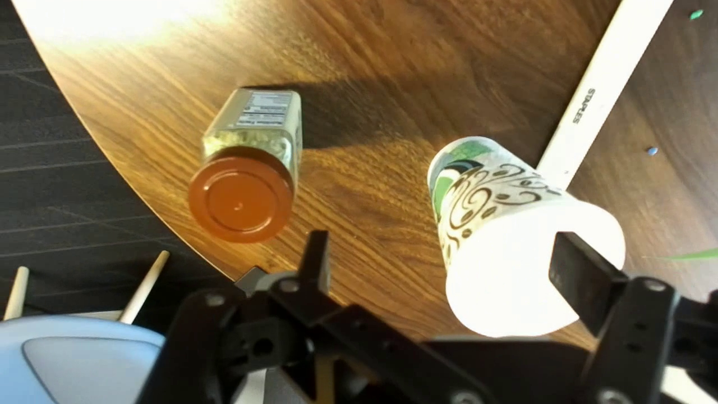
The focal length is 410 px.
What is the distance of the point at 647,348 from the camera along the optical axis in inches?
3.30

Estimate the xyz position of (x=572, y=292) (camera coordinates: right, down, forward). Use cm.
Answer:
(7.3, 3.1, 14.3)

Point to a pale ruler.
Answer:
(613, 67)

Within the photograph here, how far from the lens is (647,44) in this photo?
26.2 centimetres

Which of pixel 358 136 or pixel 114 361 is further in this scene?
pixel 114 361

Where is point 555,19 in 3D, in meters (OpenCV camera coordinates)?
(0.118, -0.112, 0.251)

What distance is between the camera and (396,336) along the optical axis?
0.088 m

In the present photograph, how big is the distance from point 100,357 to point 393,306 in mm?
1407

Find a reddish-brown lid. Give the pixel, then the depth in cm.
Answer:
(241, 197), 17.5 cm

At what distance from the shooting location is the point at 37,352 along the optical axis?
1.342 meters

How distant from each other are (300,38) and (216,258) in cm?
18.1

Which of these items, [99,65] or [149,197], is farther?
[149,197]

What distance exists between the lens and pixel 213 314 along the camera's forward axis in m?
0.101

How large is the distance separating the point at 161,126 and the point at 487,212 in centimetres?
20.9

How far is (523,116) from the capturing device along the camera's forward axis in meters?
0.283

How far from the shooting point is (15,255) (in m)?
1.591

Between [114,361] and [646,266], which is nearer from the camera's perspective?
[646,266]

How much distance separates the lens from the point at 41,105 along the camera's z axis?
1.302 meters

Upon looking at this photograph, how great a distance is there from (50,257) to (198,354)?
1936 millimetres
